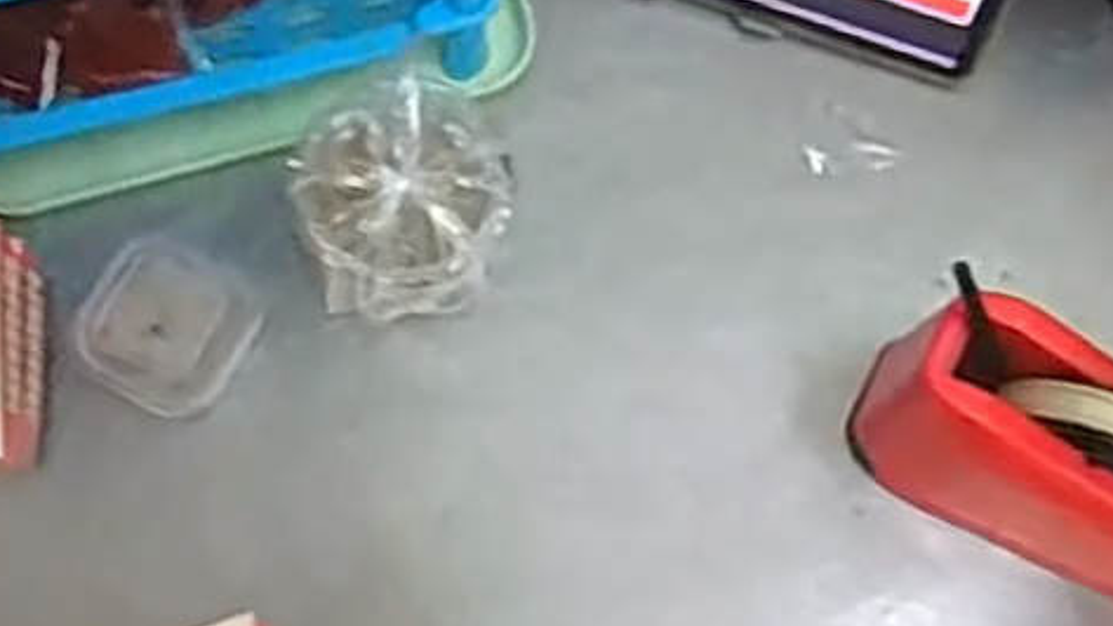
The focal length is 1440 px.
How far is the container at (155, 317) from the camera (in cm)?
69.0
